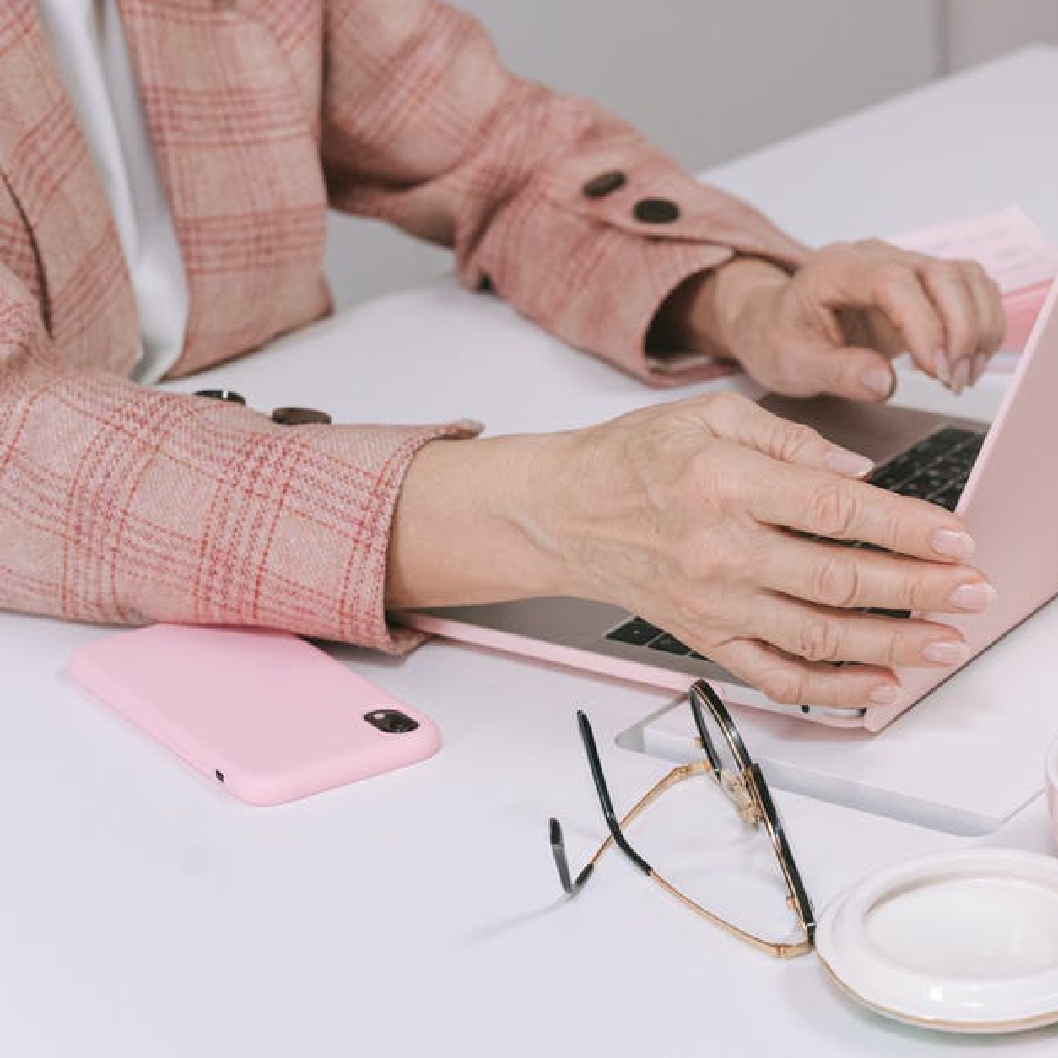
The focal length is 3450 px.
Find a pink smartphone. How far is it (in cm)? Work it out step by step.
Position in the image: (253, 711)
Edge pixels: (71, 657), (427, 755)
Apparent size = √((427 − 71)² + (755 − 657)²) = 369 px
Real size ≈ 12.3 cm
Depth = focal length × real size / apparent size = 3450 × 12.3 / 369 = 115.0 cm
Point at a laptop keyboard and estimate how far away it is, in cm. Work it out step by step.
Position in the image: (893, 475)
Edge pixels: (615, 642), (982, 439)
Apparent size = √((982 − 615)² + (642 − 439)²) = 419 px
Real size ≈ 16.0 cm
Depth = focal length × real size / apparent size = 3450 × 16.0 / 419 = 131.7 cm
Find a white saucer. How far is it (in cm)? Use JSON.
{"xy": [979, 939], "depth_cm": 100.0}
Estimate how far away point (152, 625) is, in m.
1.210
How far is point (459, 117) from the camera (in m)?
1.569
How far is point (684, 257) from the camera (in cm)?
148.3
